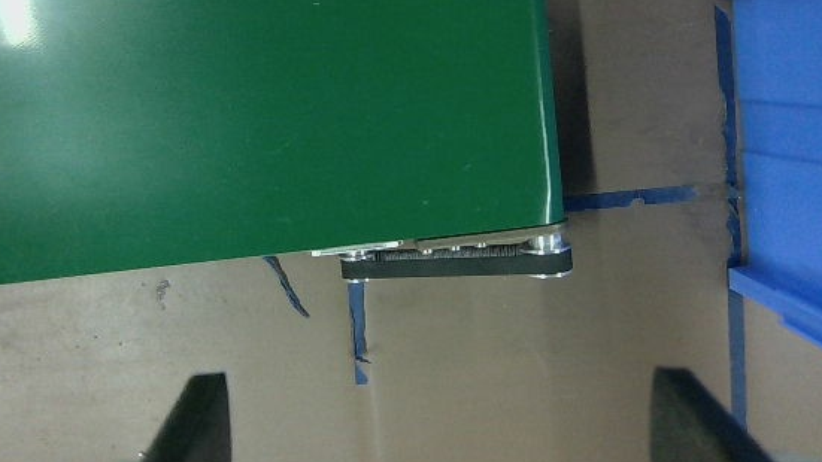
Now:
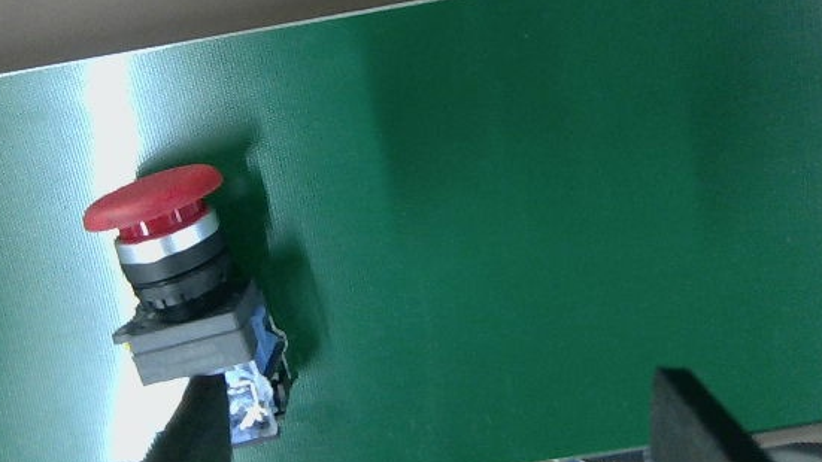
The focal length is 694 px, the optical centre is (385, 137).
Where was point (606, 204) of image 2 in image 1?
[344, 91]
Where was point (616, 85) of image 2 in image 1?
[351, 18]
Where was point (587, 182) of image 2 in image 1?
[332, 77]
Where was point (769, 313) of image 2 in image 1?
[441, 165]
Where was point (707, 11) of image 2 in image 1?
out of view
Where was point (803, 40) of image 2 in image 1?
[460, 0]
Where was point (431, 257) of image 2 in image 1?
[236, 118]
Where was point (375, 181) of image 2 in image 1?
[203, 68]
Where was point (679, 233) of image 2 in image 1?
[387, 111]
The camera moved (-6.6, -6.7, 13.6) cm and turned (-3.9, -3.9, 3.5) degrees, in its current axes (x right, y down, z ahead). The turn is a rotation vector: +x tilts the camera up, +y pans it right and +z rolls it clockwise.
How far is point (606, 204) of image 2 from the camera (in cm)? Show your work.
Same point in image 1: (344, 91)
Lens distortion: small
Without the rotation = (344, 91) rotated by (3.9, 3.9, -3.5) degrees = (387, 45)
Disparity in x = 387 - 606 = -219 px
Pixels from centre = 387 - 385 = 2 px
Depth = (focal length * move right - pixels from centre * move ahead) / disparity = (694 * (-6.6) - 2 * 13.6) / (-219) = (-4580.4 - 27.2) / (-219) = -4607.6 / (-219) = 21.0 cm
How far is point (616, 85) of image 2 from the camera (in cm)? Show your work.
Same point in image 1: (351, 18)
Lens distortion: small
Without the rotation = (351, 18) rotated by (3.9, 3.9, -3.5) degrees = (389, -30)
Disparity in x = 389 - 616 = -227 px
Pixels from centre = 389 - 385 = 4 px
Depth = (focal length * move right - pixels from centre * move ahead) / disparity = (694 * (-6.6) - 4 * 13.6) / (-227) = (-4580.4 - 54.4) / (-227) = -4634.8 / (-227) = 20.4 cm
